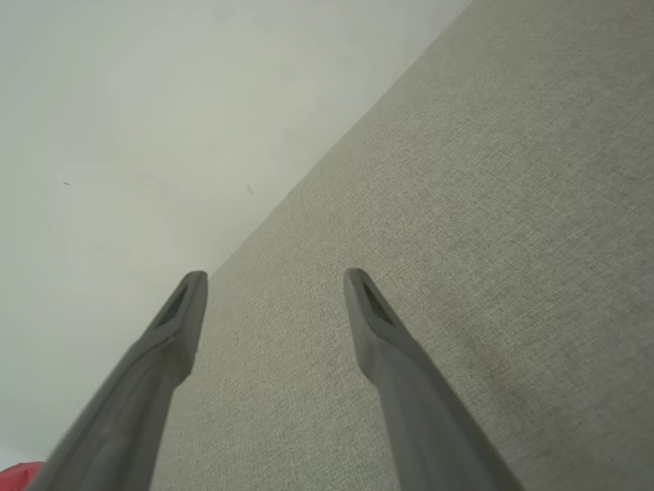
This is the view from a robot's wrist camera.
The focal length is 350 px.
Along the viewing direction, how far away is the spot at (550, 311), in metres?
0.153 m.
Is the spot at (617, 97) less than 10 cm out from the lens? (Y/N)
N.
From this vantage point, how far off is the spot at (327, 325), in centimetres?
23.5 cm.
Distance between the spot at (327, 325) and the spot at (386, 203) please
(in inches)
4.0 in.
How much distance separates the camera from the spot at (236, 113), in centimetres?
55.1 cm.
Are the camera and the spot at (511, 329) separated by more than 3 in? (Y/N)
Y.
